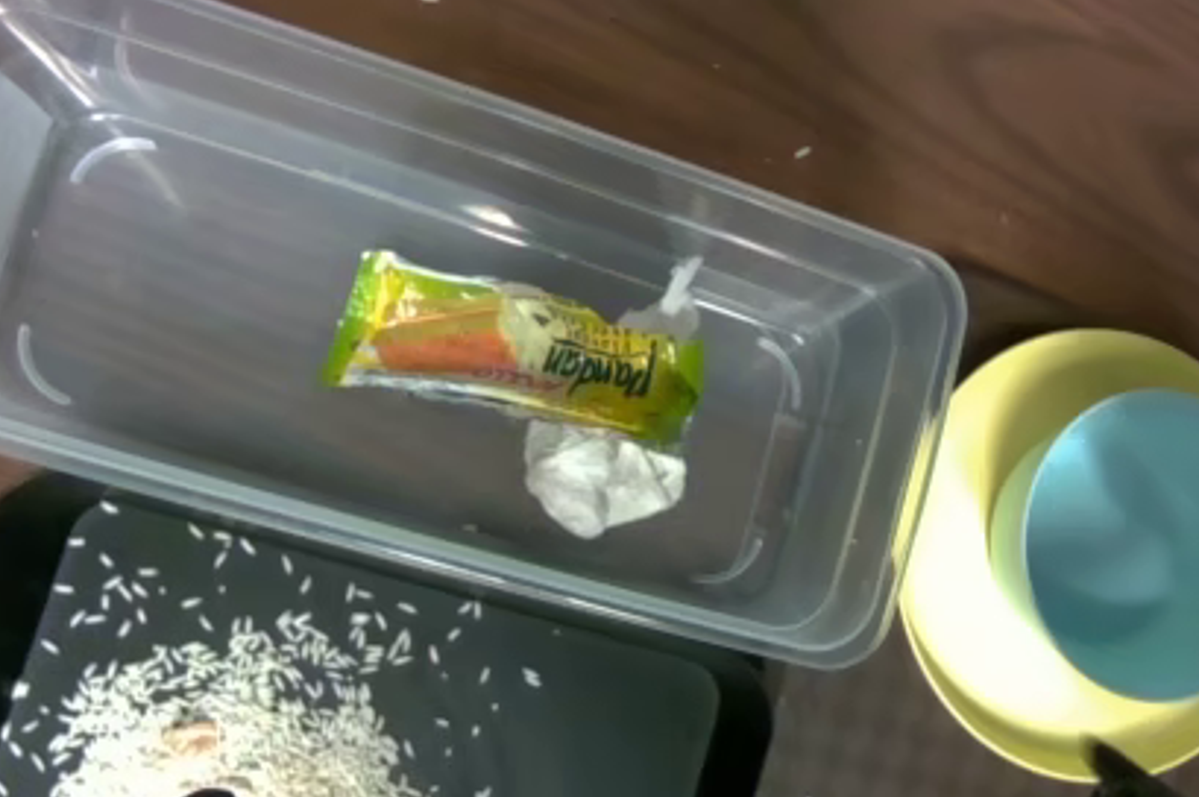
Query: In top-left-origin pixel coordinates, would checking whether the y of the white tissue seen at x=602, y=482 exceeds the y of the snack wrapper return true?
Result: Yes
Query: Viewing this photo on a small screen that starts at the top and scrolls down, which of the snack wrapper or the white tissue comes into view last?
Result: The white tissue
